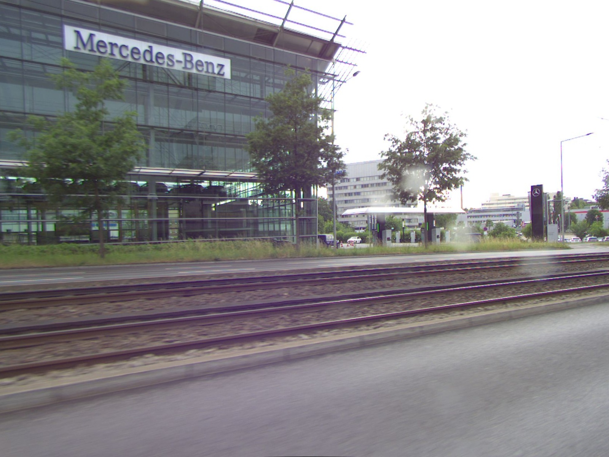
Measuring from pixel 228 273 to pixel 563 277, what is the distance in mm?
11087

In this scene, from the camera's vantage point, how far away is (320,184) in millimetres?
23722

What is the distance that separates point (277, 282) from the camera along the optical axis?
30.8 ft

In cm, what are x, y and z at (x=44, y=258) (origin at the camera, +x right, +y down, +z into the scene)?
(-1205, 133, 1765)

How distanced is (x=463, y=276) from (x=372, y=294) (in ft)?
15.3

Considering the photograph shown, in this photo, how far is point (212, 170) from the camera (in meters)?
33.7

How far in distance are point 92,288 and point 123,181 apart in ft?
46.1

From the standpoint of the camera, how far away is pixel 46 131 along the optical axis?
59.8 ft

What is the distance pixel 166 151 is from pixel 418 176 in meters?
21.5

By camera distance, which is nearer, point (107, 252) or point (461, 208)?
point (107, 252)

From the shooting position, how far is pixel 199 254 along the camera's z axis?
20.7 m

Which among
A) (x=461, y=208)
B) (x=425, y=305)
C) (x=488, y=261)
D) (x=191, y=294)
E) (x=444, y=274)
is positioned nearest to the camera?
(x=425, y=305)

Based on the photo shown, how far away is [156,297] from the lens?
25.6 ft

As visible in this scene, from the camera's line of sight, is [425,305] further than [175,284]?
No

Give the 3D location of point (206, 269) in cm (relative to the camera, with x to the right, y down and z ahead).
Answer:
(-353, 140, 1353)

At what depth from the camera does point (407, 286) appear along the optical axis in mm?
9674

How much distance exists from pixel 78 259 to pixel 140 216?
1465cm

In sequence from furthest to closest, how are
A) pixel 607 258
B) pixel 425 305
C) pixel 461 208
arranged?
pixel 461 208
pixel 607 258
pixel 425 305

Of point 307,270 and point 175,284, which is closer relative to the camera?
point 175,284

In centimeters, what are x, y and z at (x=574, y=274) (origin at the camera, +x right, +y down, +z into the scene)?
(945, 154, 1292)

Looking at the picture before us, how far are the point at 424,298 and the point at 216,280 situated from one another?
5.43 metres

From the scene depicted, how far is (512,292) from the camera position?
9.74 meters

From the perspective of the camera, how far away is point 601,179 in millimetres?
48732
